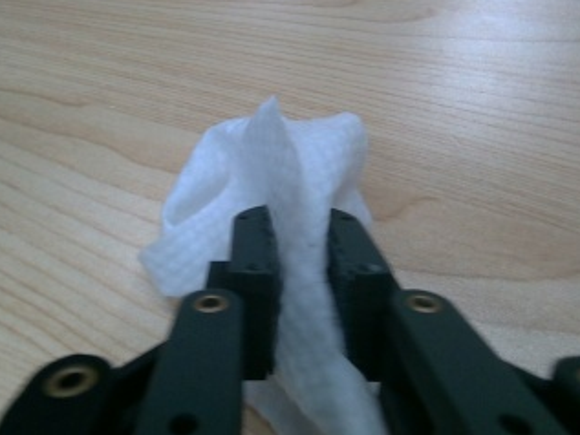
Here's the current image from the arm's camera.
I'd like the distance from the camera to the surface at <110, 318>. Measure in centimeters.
It's roughly 11.0cm from the lens.
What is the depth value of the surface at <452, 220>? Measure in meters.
Roughly 0.122m.
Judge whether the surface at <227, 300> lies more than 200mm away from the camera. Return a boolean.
False
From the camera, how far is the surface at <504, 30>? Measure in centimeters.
16.5cm or so.
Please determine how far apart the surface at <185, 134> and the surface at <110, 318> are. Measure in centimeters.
I get 7.0cm.
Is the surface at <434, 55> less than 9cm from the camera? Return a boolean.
False
